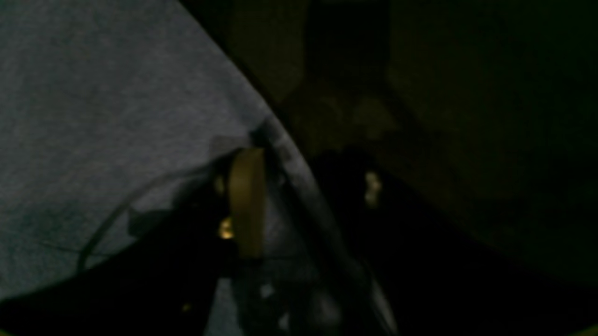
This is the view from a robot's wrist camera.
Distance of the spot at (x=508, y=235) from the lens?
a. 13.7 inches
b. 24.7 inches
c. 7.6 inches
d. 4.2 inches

d

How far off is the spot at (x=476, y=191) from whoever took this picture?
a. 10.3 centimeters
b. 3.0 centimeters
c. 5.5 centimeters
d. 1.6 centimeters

a

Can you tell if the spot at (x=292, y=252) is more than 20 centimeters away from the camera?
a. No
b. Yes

a

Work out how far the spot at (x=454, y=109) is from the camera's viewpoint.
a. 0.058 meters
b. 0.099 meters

b

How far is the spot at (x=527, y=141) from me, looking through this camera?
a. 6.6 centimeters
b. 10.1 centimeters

b

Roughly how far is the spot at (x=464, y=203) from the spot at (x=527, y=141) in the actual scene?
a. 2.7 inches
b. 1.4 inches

b

